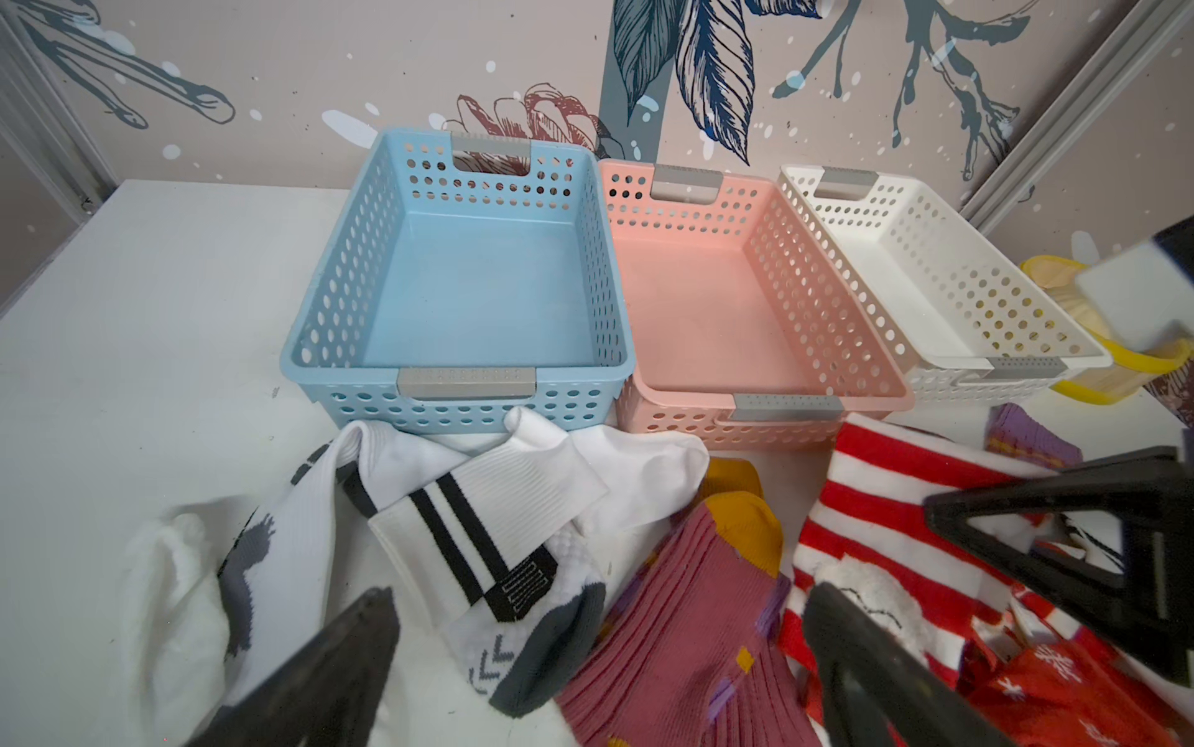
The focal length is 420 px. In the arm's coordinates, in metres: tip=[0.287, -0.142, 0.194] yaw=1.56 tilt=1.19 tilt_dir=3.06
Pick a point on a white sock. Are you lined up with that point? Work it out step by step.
White sock: at (479, 518)
Going straight down, the gripper lands at: (540, 688)
Offset right in the image ≈ -0.045 m
Offset up in the image ≈ 0.081 m
Image right, in the arm's axes = (cos(yaw), sin(yaw)) = (cos(1.56), sin(1.56)) = (0.011, 1.000)
Image up, in the arm's axes = (-sin(yaw), cos(yaw)) = (-1.000, 0.011)
Move = offset right × image right + offset up × image up = -0.045 × (0.011, 1.000) + 0.081 × (-1.000, 0.011) = (-0.081, -0.044) m
Goal = tip + move = (0.287, -0.142) + (-0.081, -0.044) = (0.206, -0.186) m
Length of the move = √((-0.081)² + (-0.044)²) = 0.092 m
Lined up (within 0.02 m)? 0.092 ≥ 0.02, so no
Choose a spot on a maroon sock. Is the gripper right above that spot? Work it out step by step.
Maroon sock: at (685, 621)
Going straight down, the gripper lands at: (540, 688)
Offset right in the image ≈ 0.083 m
Offset up in the image ≈ 0.031 m
Image right, in the arm's axes = (cos(yaw), sin(yaw)) = (cos(1.56), sin(1.56)) = (0.011, 1.000)
Image up, in the arm's axes = (-sin(yaw), cos(yaw)) = (-1.000, 0.011)
Move = offset right × image right + offset up × image up = 0.083 × (0.011, 1.000) + 0.031 × (-1.000, 0.011) = (-0.030, 0.083) m
Goal = tip + move = (0.287, -0.142) + (-0.030, 0.083) = (0.257, -0.059) m
Length of the move = √((-0.030)² + 0.083²) = 0.088 m
Lined up (within 0.02 m)? 0.088 ≥ 0.02, so no
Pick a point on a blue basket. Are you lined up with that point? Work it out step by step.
Blue basket: at (335, 279)
Going straight down, the gripper lands at: (540, 688)
Offset right in the image ≈ -0.166 m
Offset up in the image ≈ 0.213 m
Image right, in the arm's axes = (cos(yaw), sin(yaw)) = (cos(1.56), sin(1.56)) = (0.011, 1.000)
Image up, in the arm's axes = (-sin(yaw), cos(yaw)) = (-1.000, 0.011)
Move = offset right × image right + offset up × image up = -0.166 × (0.011, 1.000) + 0.213 × (-1.000, 0.011) = (-0.215, -0.164) m
Goal = tip + move = (0.287, -0.142) + (-0.215, -0.164) = (0.072, -0.306) m
Length of the move = √((-0.215)² + (-0.164)²) = 0.270 m
Lined up (within 0.02 m)? 0.270 ≥ 0.02, so no
